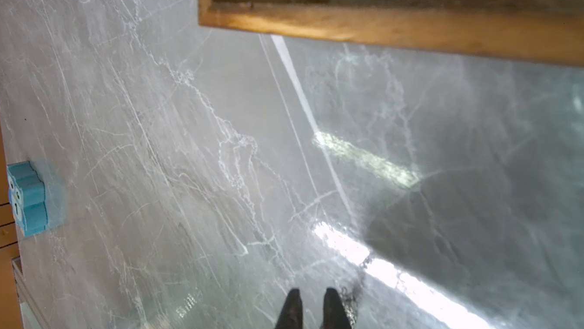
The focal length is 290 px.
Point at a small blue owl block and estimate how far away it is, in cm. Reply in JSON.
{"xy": [24, 182], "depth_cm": 31.6}
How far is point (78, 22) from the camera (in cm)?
21.0
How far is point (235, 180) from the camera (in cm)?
14.7
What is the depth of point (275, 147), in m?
0.13
